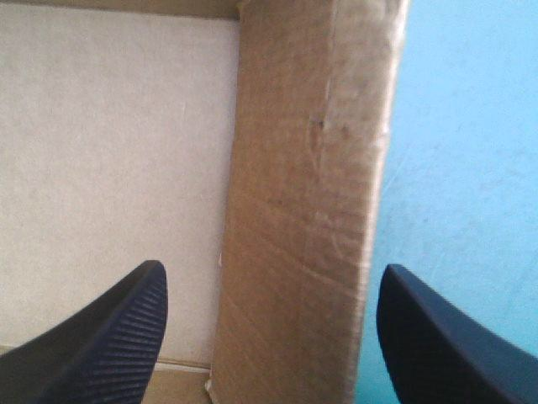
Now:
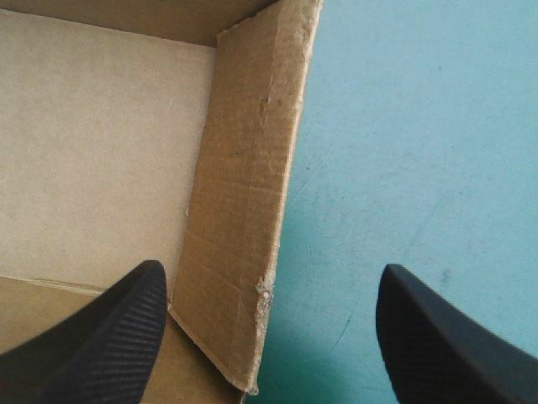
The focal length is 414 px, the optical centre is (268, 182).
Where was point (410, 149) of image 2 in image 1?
[523, 145]
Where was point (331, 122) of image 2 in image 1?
[406, 115]
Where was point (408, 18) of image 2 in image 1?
out of view
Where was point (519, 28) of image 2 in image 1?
out of view
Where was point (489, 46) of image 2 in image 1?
out of view
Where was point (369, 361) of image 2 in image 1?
out of view
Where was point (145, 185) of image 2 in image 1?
[161, 222]
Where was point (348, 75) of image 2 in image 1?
[429, 45]
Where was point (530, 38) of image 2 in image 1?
out of view
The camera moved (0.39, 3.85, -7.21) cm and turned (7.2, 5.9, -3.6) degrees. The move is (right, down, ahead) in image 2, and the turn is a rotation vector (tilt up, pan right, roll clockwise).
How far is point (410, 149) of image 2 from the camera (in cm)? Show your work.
Same point in image 1: (523, 145)
Lens distortion: small
Without the rotation = (523, 145) rotated by (-7.2, -5.9, 3.6) degrees = (467, 212)
Parallax in y = 212 − 149 = 63 px
Pixels from centre = 212 − 182 = 30 px
Depth = (focal length × move down − pixels from centre × move ahead) / parallax = (414 × 3.85 − 30 × (-7.21)) / 63 = (1593.9 − (-216.3)) / 63 = 1810.2 / 63 = 28.7 cm
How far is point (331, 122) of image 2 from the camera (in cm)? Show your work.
Same point in image 1: (406, 115)
Lens distortion: small
Without the rotation = (406, 115) rotated by (-7.2, -5.9, 3.6) degrees = (361, 176)
Parallax in y = 176 − 122 = 54 px
Pixels from centre = 176 − 182 = -6 px
Depth = (focal length × move down − pixels from centre × move ahead) / parallax = (414 × 3.85 − (-6) × (-7.21)) / 54 = (1593.9 − 43.26) / 54 = 1550.64 / 54 = 28.7 cm
